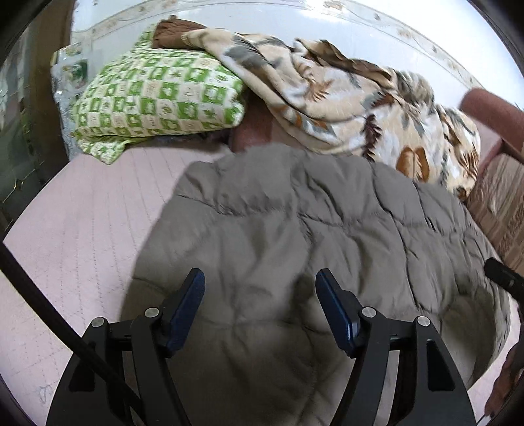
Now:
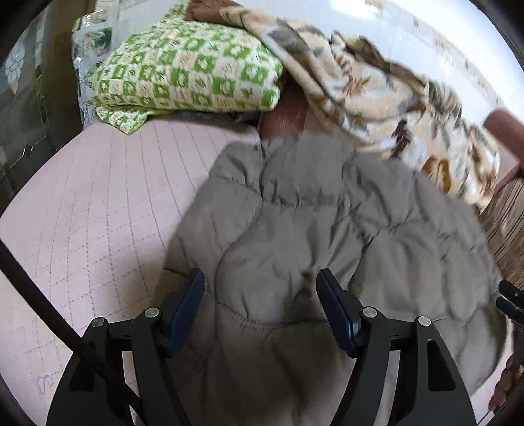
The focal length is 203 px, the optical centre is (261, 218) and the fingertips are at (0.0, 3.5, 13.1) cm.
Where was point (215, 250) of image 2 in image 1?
[174, 262]
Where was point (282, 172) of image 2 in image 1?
[231, 185]
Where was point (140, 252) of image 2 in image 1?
[121, 271]
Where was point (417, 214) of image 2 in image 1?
[376, 207]
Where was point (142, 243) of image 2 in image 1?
[124, 264]
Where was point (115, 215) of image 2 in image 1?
[99, 240]
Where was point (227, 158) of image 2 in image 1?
[186, 178]
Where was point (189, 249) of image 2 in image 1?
[154, 264]
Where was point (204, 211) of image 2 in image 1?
[165, 228]
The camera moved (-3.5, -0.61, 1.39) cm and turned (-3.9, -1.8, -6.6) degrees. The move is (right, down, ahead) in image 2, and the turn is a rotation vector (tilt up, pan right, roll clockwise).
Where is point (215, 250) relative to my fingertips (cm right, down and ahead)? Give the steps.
In image 1: (174, 262)
Lens distortion: too large to triangulate
Estimated depth ~ 13.8 cm
Right of the camera = (x - centre x) * depth / focal length = (215 - 261) * 13.8 / 203 = -3.1 cm
Down from the camera = (y - centre y) * depth / focal length = (250 - 218) * 13.8 / 203 = 2.2 cm
Offset = (right, down, depth) - fingertips = (-3.1, 2.2, 13.8) - (0.0, 3.5, 13.1) = (-3.1, -1.3, 0.7) cm
Between the fingers? maybe
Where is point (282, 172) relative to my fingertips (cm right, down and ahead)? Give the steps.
In image 1: (231, 185)
Lens distortion: small
With the camera's turn undone = (231, 185) rotated by (3.9, 1.8, 6.6) degrees = (242, 168)
Shift in x = 242 - 282 = -40 px
Pixels from centre = 242 - 261 = -19 px
Depth = (focal length * move right - pixels from centre * move ahead) / shift = (203 * (-3.5) - (-19) * 1.39) / (-40) = (-710.5 - (-26.41)) / (-40) = -684.09 / (-40) = 17.1 cm
Right of the camera = (x - centre x) * depth / focal length = (282 - 261) * 17.1 / 203 = 1.8 cm
Down from the camera = (y - centre y) * depth / focal length = (172 - 218) * 17.1 / 203 = -3.9 cm
Offset = (right, down, depth) - fingertips = (1.8, -3.9, 17.1) - (0.0, 3.5, 13.1) = (1.8, -7.4, 4.0) cm
Between the fingers? no
